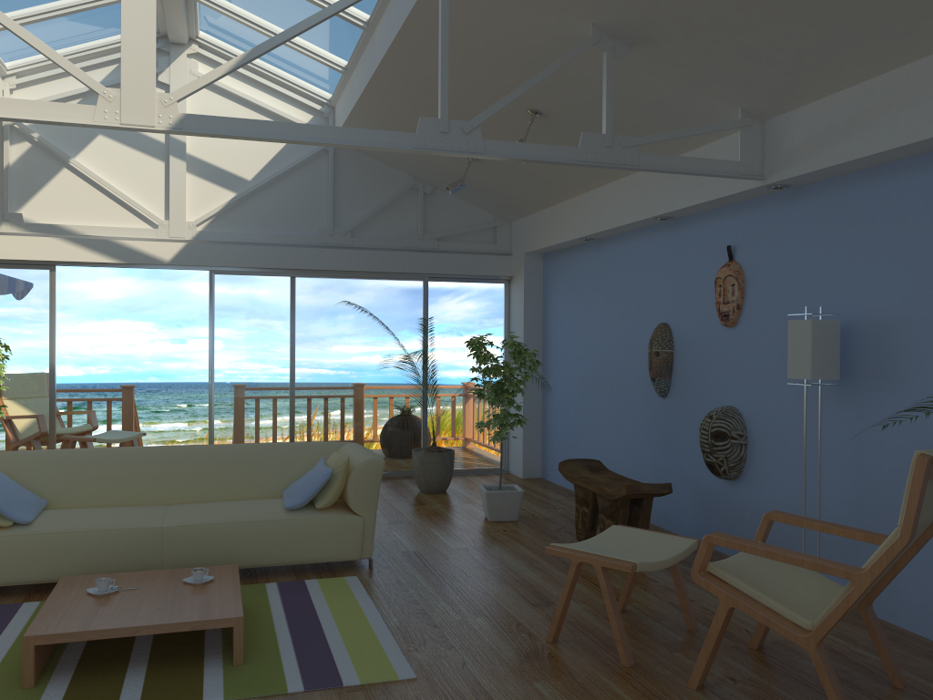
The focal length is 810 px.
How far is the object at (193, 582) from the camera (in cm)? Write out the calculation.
Opposite edges: (183, 581), (214, 578)
True size ~ 14.7 cm
Size in pixels = sqrt((214 - 183)**2 + (581 - 578)**2) = 31 px
Distance from the camera = focal length * true size / size in pixels = 810 * 14.7 / 31 = 384.1 cm
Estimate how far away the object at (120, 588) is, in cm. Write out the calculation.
Opposite edges: (110, 588), (137, 587)
True size ~ 12.1 cm
Size in pixels = sqrt((137 - 110)**2 + (588 - 587)**2) = 27 px
Distance from the camera = focal length * true size / size in pixels = 810 * 12.1 / 27 = 363.0 cm
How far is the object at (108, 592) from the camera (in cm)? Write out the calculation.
Opposite edges: (87, 592), (119, 588)
True size ~ 14.3 cm
Size in pixels = sqrt((119 - 87)**2 + (592 - 588)**2) = 32 px
Distance from the camera = focal length * true size / size in pixels = 810 * 14.3 / 32 = 362.0 cm
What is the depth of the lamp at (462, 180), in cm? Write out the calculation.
Opposite edges: (476, 159), (449, 194)
True size ~ 37.3 cm
Size in pixels = sqrt((476 - 449)**2 + (194 - 159)**2) = 44 px
Distance from the camera = focal length * true size / size in pixels = 810 * 37.3 / 44 = 686.7 cm
